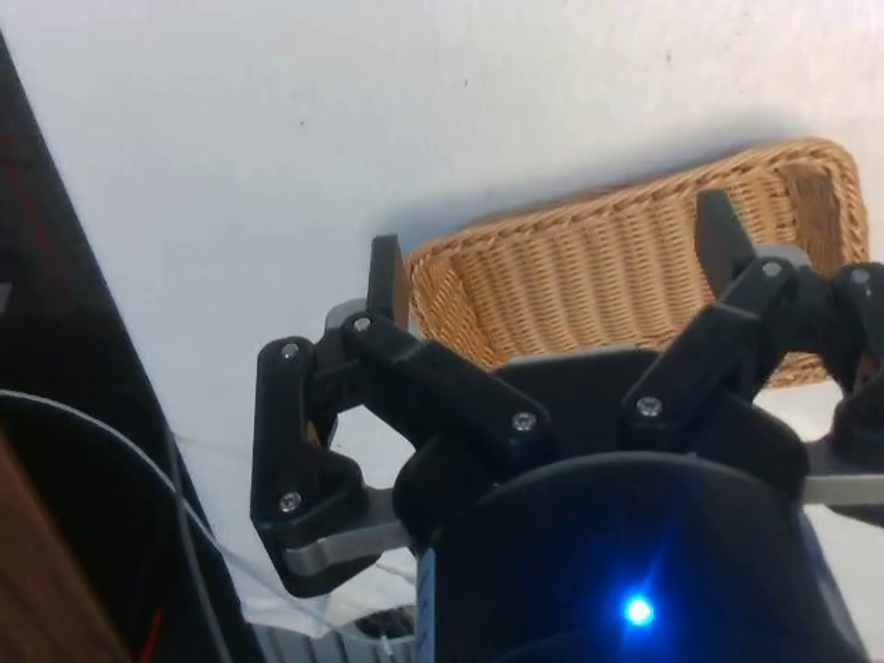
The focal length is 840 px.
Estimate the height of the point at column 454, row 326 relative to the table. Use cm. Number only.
4.0
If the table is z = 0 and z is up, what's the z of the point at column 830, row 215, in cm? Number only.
4.5
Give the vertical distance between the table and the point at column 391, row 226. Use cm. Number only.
0.0
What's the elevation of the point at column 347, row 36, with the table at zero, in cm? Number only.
0.0
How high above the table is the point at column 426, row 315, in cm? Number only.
6.3
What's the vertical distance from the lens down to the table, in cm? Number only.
51.5
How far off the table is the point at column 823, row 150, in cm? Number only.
5.2
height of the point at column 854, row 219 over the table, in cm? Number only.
5.5
